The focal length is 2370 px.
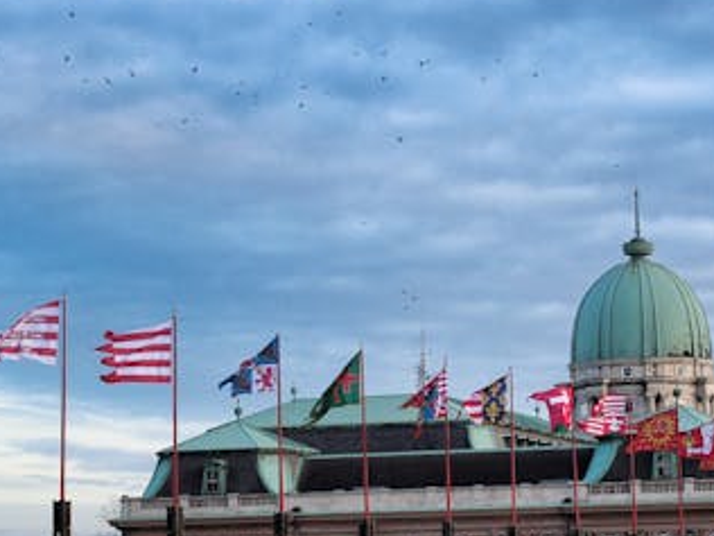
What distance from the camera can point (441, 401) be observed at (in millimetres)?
67305

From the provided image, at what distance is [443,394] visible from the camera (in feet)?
222

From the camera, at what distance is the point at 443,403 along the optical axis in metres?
67.3

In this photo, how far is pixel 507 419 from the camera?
71.2 m

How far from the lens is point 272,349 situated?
60820mm

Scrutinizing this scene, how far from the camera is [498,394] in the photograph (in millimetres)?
67616

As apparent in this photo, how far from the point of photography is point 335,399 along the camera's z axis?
64879 millimetres
